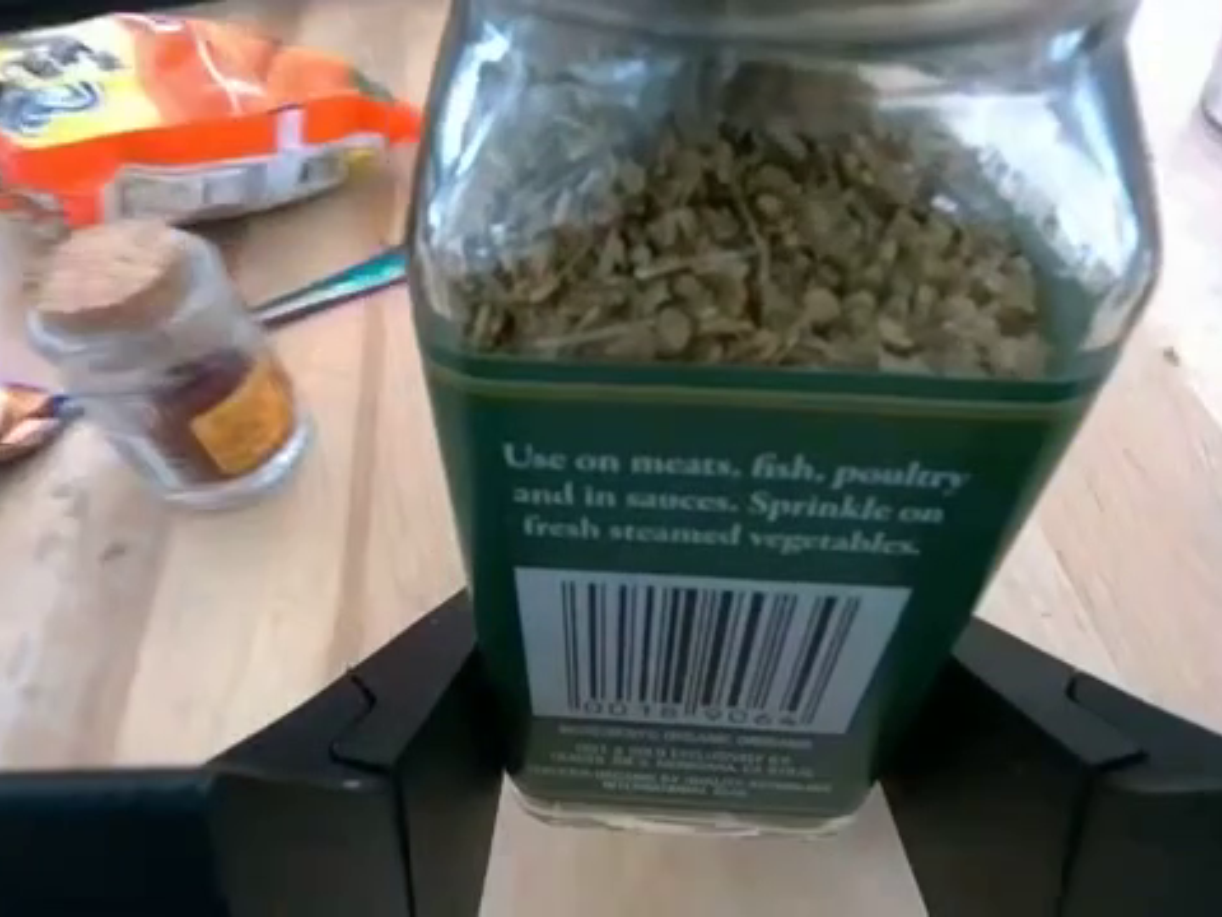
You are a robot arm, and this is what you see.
Query: How wide is the small cork-topped spice jar at (148, 332), for grasping purposes? In centimeters, please.
Result: 3.7
Query: From the camera's point of view, which is nearer: the orange snack bag at (120, 115) or the small cork-topped spice jar at (148, 332)?
Result: small cork-topped spice jar
Query: How long is the small cork-topped spice jar at (148, 332) at its longest point? In centimeters, please.
Result: 6.4
